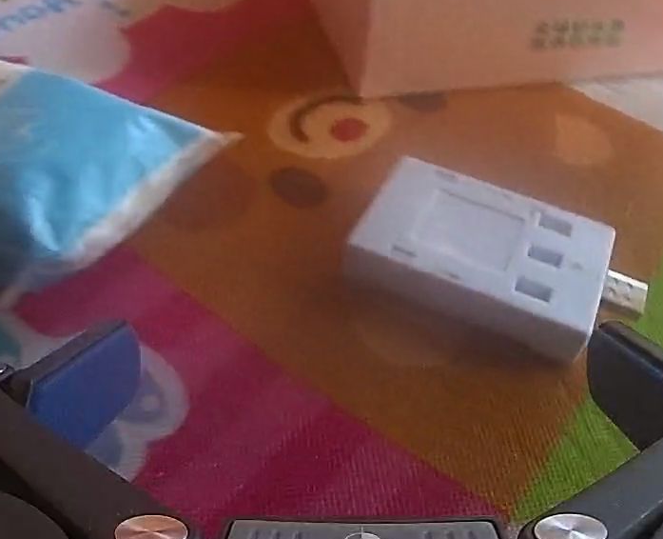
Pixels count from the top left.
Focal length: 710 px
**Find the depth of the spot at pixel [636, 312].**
About 8.4 in

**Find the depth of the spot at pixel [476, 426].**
About 7.4 in

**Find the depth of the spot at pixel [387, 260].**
About 8.1 in

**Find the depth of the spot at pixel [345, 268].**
About 8.4 in

